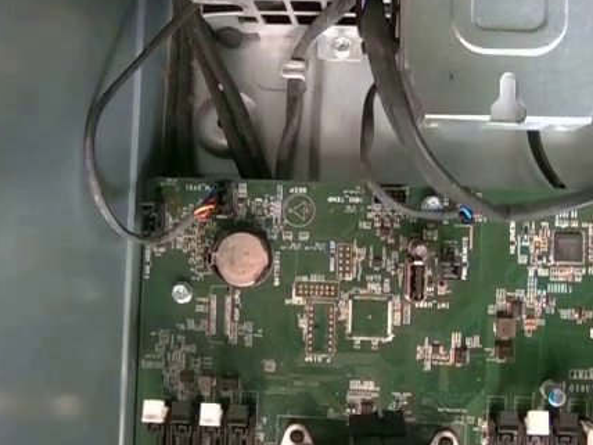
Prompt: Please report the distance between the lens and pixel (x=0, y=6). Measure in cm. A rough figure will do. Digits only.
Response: 14

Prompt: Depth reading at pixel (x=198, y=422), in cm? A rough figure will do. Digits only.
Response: 21

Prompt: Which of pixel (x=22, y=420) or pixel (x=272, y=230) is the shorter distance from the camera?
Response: pixel (x=22, y=420)

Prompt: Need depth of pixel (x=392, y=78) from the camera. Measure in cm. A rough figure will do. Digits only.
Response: 13

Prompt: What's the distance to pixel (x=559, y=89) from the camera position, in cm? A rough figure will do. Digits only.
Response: 12

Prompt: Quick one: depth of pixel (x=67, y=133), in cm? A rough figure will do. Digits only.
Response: 17

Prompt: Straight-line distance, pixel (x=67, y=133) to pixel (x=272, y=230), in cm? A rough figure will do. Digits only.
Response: 8

